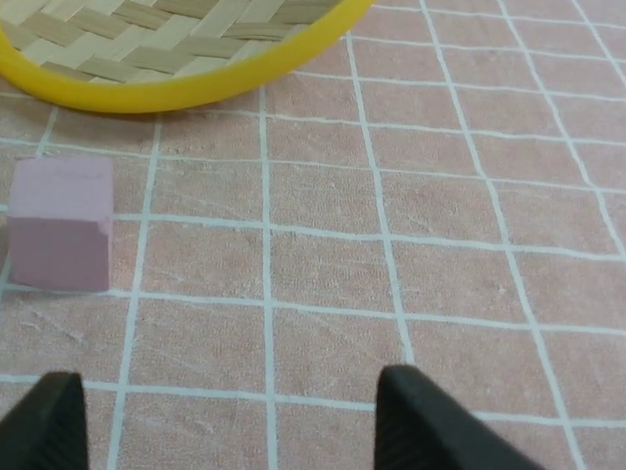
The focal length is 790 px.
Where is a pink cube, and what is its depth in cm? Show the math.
Pixel: (61, 191)
Opposite edges: (60, 157), (60, 290)
Size in pixels = 290 - 157 = 133 px
Real size ≈ 4.8 cm
Distance from the camera = focal length * real size / size in pixels = 790 * 4.8 / 133 = 28.5 cm
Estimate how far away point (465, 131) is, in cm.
37.4
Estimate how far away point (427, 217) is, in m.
0.33
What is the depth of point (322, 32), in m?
0.35
